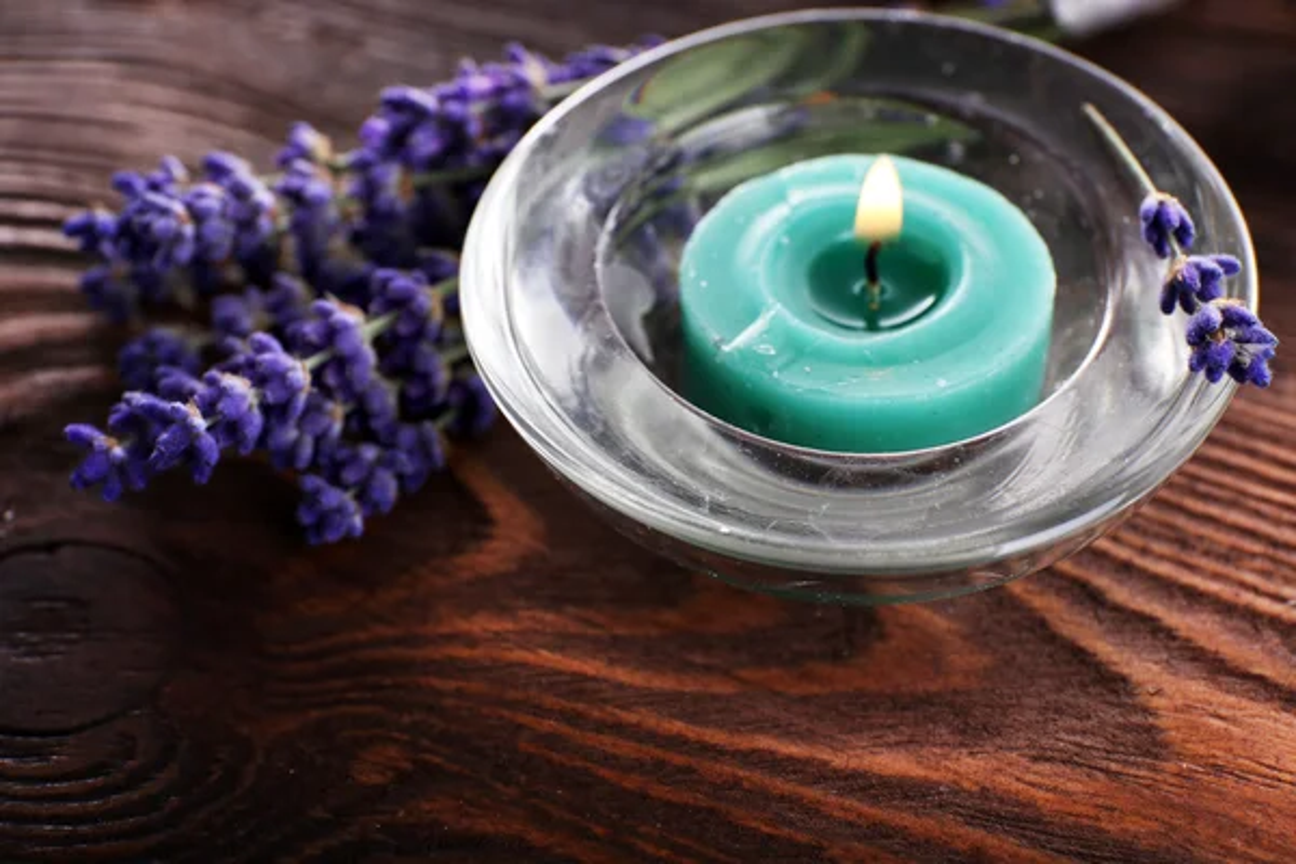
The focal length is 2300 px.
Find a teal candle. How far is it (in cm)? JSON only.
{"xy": [858, 346], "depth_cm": 24.7}
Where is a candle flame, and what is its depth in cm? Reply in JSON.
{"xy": [880, 204], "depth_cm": 25.2}
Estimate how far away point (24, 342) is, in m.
0.290
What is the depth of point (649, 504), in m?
0.233
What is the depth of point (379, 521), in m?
0.271
